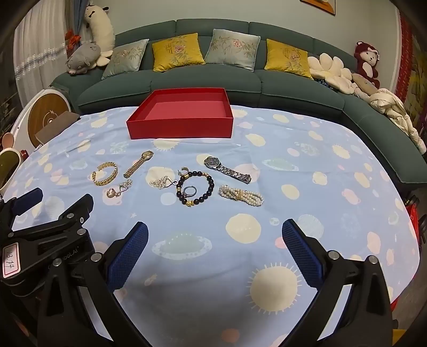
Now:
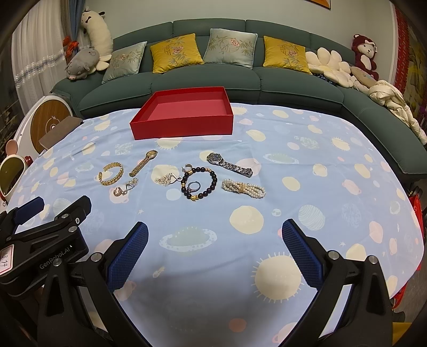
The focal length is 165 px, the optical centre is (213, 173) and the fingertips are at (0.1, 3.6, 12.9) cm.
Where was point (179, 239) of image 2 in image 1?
[172, 246]
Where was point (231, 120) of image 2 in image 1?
[231, 123]
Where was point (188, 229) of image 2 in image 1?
[182, 236]
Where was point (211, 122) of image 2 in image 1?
[210, 124]
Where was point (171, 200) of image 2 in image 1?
[166, 204]
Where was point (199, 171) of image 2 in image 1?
[196, 175]
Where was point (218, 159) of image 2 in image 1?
[215, 164]
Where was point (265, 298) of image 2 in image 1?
[260, 309]
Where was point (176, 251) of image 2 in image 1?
[169, 258]
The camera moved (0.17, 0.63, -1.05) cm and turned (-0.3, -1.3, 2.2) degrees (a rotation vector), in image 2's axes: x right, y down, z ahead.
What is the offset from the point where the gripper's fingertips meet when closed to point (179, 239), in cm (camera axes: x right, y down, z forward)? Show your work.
Same point in image 1: (172, 246)
Lens distortion: small
Without the rotation = (172, 246) rotated by (0.3, 1.3, -2.2) degrees = (179, 246)
Shift in y = 246 - 239 = 7 px, too small to triangulate
Depth by eye ≈ 20.2 cm
Right of the camera ≈ -4.5 cm
Down from the camera ≈ 8.8 cm
From the fingertips = (right, down, depth) - fingertips = (-4.5, 8.8, 20.2) - (0.1, 3.6, 12.9) = (-4.6, 5.2, 7.3) cm
Between the fingers? no
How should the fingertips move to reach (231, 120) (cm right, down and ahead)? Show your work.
Same point in image 1: (231, 123)
Lens distortion: small
Without the rotation = (231, 123) rotated by (0.3, 1.3, -2.2) degrees = (233, 121)
Shift in x = 233 - 231 = 2 px, too small to triangulate
Depth by eye ≈ 34.6 cm
Right of the camera ≈ 4.0 cm
Down from the camera ≈ -11.5 cm
From the fingertips = (right, down, depth) - fingertips = (4.0, -11.5, 34.6) - (0.1, 3.6, 12.9) = (3.9, -15.1, 21.7) cm
Between the fingers? no
